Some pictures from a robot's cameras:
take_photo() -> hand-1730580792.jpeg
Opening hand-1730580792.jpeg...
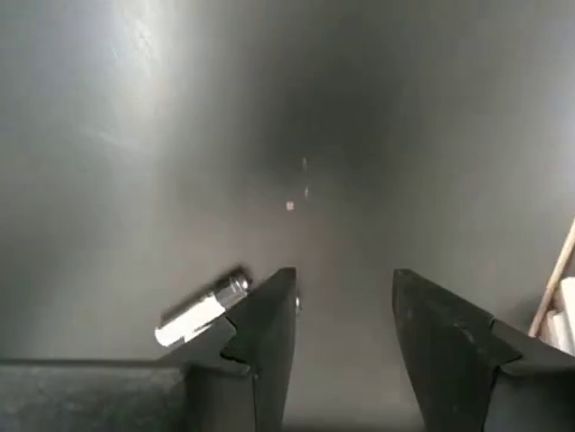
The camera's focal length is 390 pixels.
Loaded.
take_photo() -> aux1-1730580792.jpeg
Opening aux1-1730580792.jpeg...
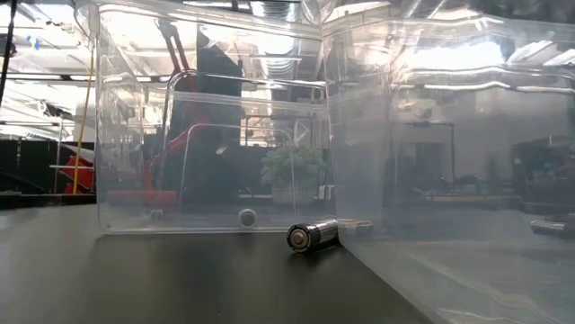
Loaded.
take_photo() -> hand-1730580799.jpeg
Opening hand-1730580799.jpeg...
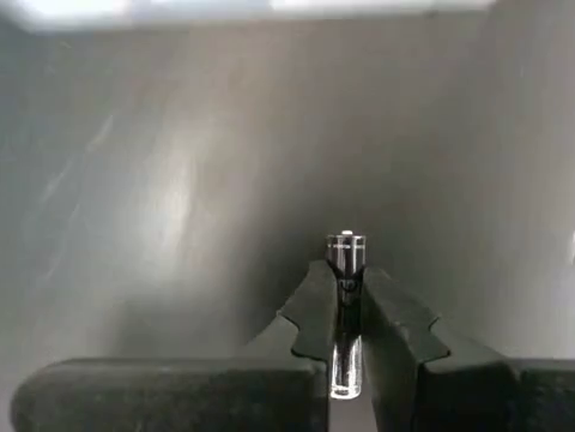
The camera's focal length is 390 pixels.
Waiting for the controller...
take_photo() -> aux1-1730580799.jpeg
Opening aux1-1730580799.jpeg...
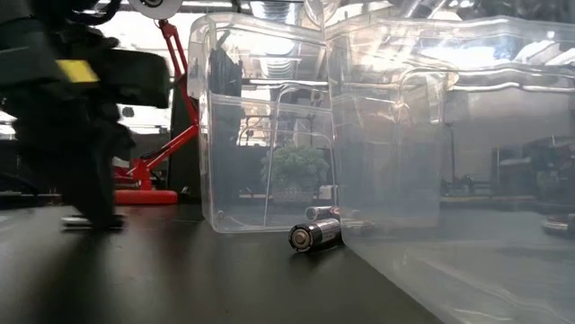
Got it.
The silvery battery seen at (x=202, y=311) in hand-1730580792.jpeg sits 0.172m from the camera.
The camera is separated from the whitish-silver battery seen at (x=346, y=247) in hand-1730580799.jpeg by 0.102m.
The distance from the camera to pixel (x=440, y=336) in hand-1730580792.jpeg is 0.071m.
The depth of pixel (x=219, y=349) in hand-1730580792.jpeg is 0.063m.
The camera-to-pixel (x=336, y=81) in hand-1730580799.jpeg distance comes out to 0.106m.
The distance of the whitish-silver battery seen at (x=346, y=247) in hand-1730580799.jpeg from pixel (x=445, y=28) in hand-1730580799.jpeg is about 0.067m.
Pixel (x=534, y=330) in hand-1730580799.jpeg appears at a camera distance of 0.107m.
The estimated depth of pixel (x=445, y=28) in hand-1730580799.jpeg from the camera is 0.105m.
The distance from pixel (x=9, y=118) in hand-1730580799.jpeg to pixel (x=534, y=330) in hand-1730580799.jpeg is 0.159m.
